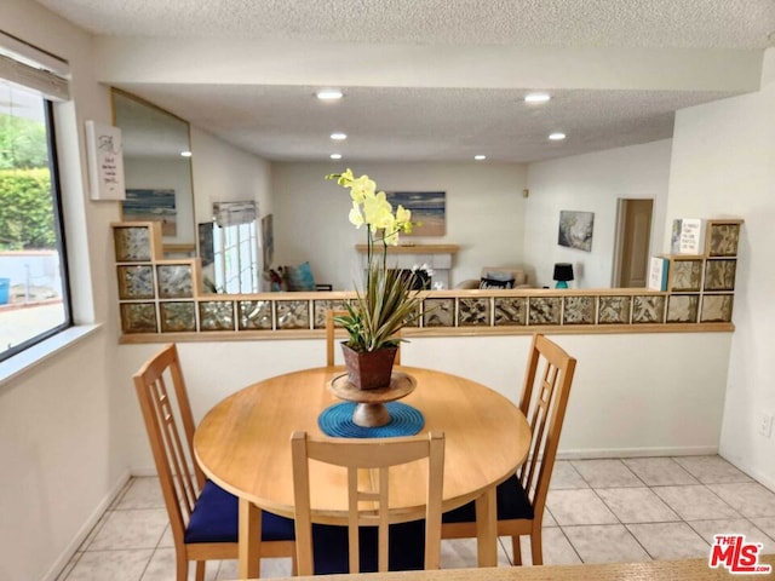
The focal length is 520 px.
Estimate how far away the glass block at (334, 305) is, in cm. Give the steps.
Edges: (314, 300), (347, 300)
Actual size ≈ 17.6 cm
Size in the image = 347 − 314 = 33 px
Distance from the camera = focal length × actual size ÷ size in the image = 520 × 17.6 ÷ 33 = 277.3 cm
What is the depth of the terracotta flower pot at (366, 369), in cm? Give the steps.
Edges: (341, 348), (398, 348)
Actual size ≈ 18.3 cm
Size in the image = 398 − 341 = 57 px
Distance from the camera = focal length × actual size ÷ size in the image = 520 × 18.3 ÷ 57 = 166.9 cm
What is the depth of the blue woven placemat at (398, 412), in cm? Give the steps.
Edges: (317, 420), (424, 419)
Actual size ≈ 35.8 cm
Size in the image = √((424 − 317)² + (420 − 419)²) = 107 px
Distance from the camera = focal length × actual size ÷ size in the image = 520 × 35.8 ÷ 107 = 174.0 cm
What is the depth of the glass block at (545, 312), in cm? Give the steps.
Edges: (528, 311), (561, 311)
Actual size ≈ 17.8 cm
Size in the image = 561 − 528 = 33 px
Distance from the camera = focal length × actual size ÷ size in the image = 520 × 17.8 ÷ 33 = 280.5 cm
